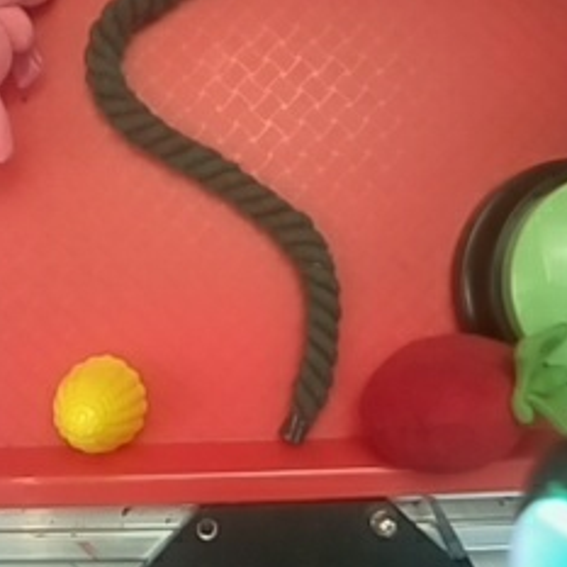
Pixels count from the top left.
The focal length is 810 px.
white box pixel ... Not visible.
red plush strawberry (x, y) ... (444,407)
